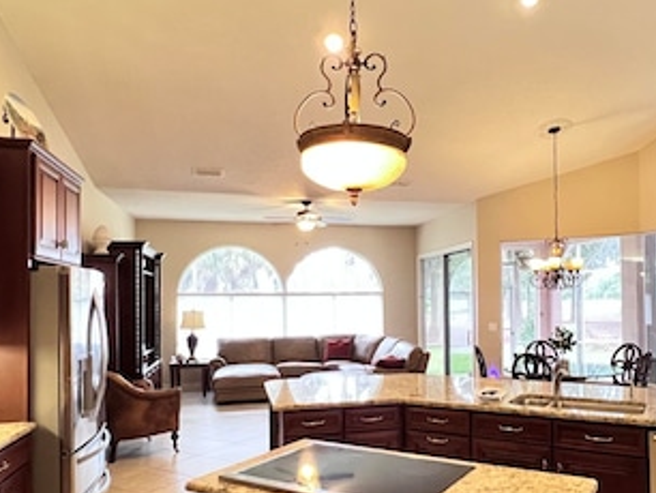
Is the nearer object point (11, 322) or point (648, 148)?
point (11, 322)

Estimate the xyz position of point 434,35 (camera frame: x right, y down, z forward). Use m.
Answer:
(0.78, -1.48, 3.94)

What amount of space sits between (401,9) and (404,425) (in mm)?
2704

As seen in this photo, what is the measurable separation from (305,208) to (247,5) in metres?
4.41

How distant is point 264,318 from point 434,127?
18.9 feet

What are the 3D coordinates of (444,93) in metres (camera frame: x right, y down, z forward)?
(1.04, -1.29, 4.71)

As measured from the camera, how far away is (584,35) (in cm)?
388

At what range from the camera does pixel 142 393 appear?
527 centimetres

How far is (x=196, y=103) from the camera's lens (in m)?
4.99

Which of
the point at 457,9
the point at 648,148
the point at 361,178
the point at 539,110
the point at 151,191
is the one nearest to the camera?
the point at 361,178

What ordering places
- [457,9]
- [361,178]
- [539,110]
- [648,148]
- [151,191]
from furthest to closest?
[151,191] > [648,148] > [539,110] > [457,9] > [361,178]

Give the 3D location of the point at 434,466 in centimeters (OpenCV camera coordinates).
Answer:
(39, 80, 189)

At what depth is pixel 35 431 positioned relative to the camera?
300cm

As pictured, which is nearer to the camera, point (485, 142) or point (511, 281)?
point (485, 142)

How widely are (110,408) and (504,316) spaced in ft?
16.9

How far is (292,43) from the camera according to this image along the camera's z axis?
412 centimetres

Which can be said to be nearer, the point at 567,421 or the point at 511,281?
the point at 567,421

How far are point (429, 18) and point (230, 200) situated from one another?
15.9 ft

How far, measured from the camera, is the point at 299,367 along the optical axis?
8933 mm

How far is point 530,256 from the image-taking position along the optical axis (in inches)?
293

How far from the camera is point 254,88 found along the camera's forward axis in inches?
186

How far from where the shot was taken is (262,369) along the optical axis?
839 cm

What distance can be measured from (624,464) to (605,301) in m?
5.49
